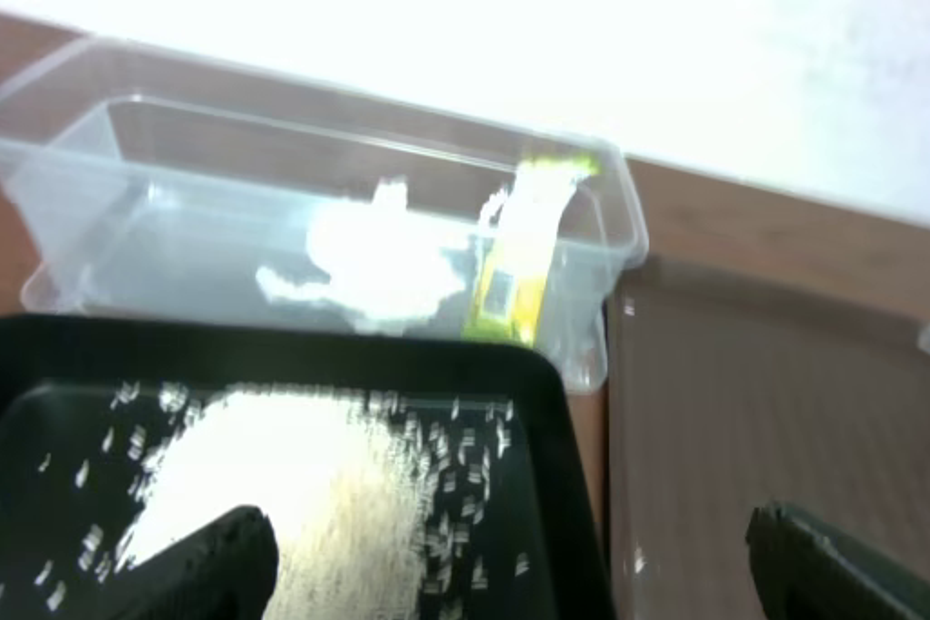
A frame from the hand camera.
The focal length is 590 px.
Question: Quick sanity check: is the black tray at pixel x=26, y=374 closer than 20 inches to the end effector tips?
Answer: Yes.

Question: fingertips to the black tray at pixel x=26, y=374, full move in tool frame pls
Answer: Left 9.0 inches / down 2.7 inches / forward 6.6 inches.

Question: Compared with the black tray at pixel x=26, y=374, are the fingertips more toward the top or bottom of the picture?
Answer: Bottom.

